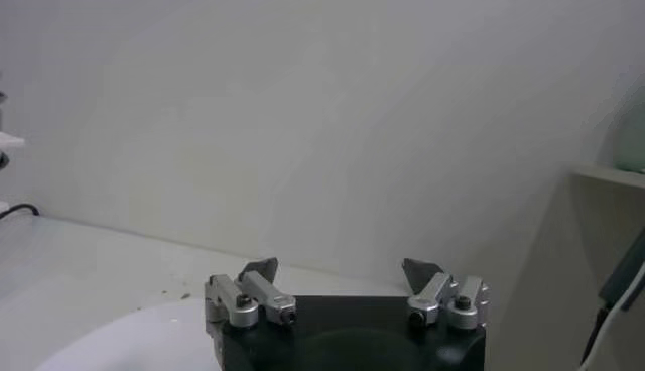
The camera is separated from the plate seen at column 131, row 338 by 326 mm.
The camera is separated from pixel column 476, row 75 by 526 mm.
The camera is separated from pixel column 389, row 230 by 584 mm.
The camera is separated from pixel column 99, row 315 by 376 mm.
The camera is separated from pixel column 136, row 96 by 546 mm.
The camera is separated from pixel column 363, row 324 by 144 mm.
